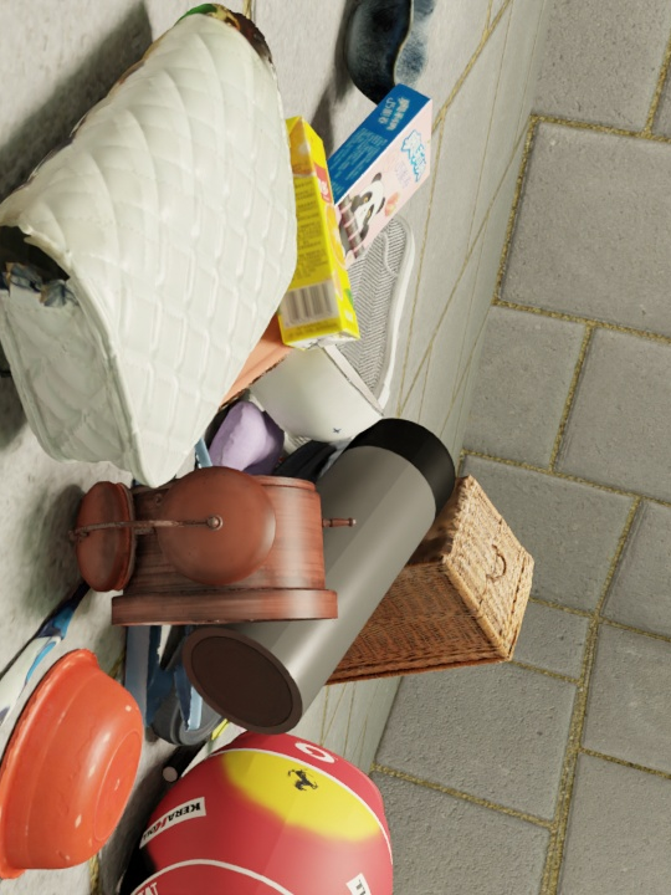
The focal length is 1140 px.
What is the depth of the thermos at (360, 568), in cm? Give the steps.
Opposite edges: (438, 437), (215, 712)
True size across the line of sight ≈ 23.4 cm
Size in pixels = √((438 - 215)² + (712 - 437)²) = 354 px
Distance = focal length · true size / size in pixels = 1140 · 23.4 / 354 = 75.4 cm
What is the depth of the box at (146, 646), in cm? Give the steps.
Opposite edges: (198, 442), (195, 732)
True size across the line of sight ≈ 18.5 cm
Size in pixels = √((198 - 195)² + (732 - 442)²) = 290 px
Distance = focal length · true size / size in pixels = 1140 · 18.5 / 290 = 72.7 cm
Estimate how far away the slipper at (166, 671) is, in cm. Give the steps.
Opposite edges: (307, 443), (179, 743)
True size across the line of sight ≈ 24.2 cm
Size in pixels = √((307 - 179)² + (743 - 443)²) = 326 px
Distance = focal length · true size / size in pixels = 1140 · 24.2 / 326 = 84.6 cm
